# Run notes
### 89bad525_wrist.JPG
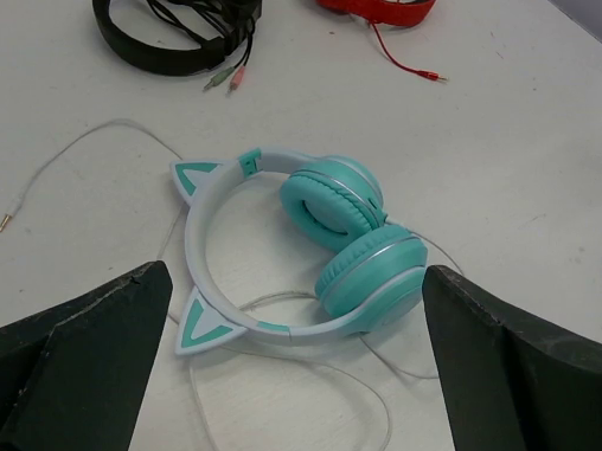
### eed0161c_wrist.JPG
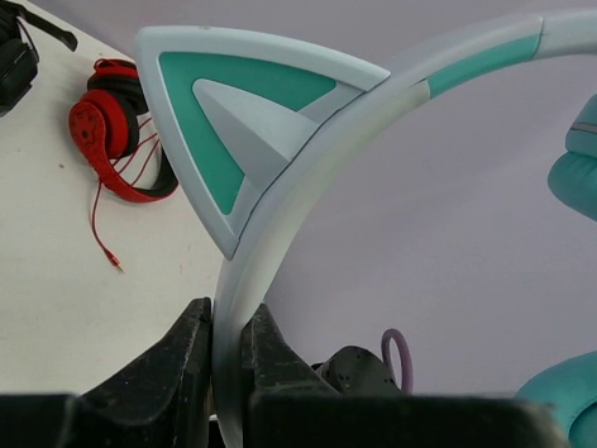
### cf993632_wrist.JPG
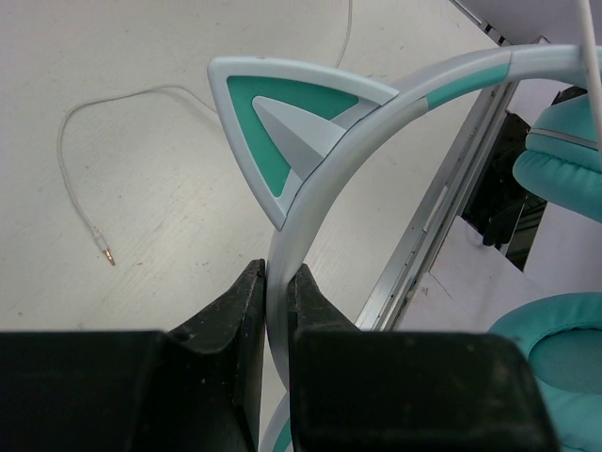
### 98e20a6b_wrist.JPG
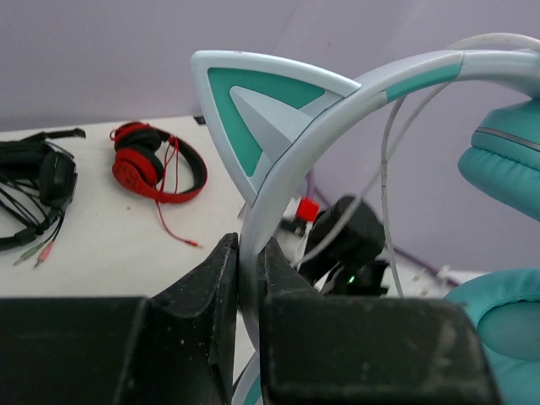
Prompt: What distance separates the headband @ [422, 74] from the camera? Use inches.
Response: 4.0 in

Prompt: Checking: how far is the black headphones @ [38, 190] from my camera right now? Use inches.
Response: 20.8 in

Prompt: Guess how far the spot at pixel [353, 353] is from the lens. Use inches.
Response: 1.2 in

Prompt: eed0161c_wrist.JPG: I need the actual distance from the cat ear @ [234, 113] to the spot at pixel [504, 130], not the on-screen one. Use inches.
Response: 30.5 in

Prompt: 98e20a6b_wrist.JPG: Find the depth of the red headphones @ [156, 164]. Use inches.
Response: 23.6 in

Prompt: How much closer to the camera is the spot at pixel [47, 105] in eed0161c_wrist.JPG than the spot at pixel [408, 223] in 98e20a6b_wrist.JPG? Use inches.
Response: 5.2 in

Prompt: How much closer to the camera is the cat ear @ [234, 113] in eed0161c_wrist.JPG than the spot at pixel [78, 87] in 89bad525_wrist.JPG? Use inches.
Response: 14.0 in

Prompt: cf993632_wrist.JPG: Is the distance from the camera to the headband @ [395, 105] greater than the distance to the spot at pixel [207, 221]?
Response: nope

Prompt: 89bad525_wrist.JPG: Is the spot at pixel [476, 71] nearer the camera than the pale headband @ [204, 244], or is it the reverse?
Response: the pale headband @ [204, 244]

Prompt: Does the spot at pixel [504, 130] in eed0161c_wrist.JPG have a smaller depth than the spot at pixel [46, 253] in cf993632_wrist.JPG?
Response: nope

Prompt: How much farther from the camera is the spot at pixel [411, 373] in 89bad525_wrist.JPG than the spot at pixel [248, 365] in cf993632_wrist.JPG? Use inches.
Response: 11.1 in

